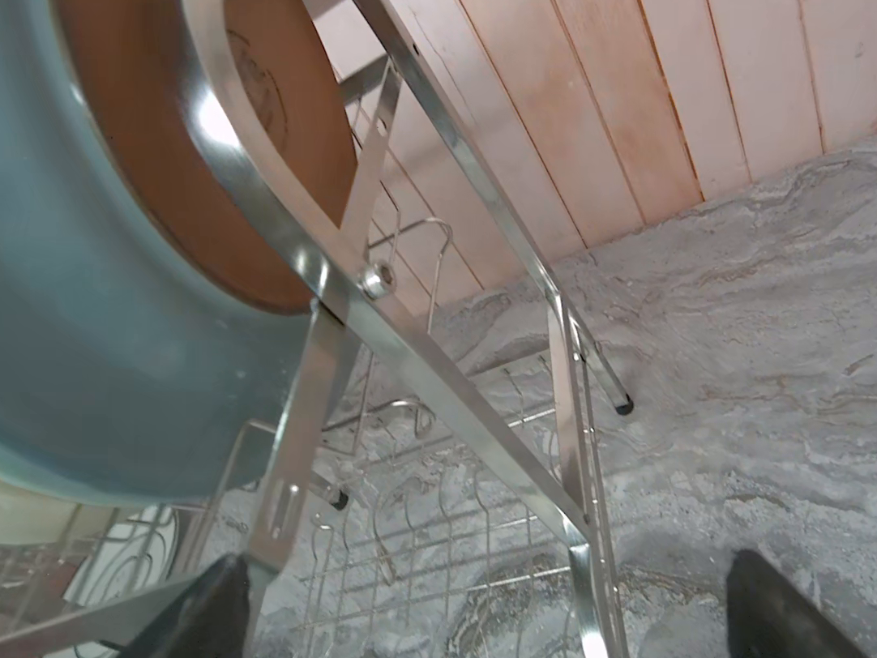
The dish rack located at (438, 634) sideways from the fingers: how far, in millimeters?
=> left 32
Looking at the wrist camera feed, what's the up/down separation between the dish rack located at (438, 634) and the gripper's pointing line, in millimeters?
=> down 342
What's the approach distance from the fingertips to the dish rack located at (438, 634), in millimeters? Digits only.
=> 200
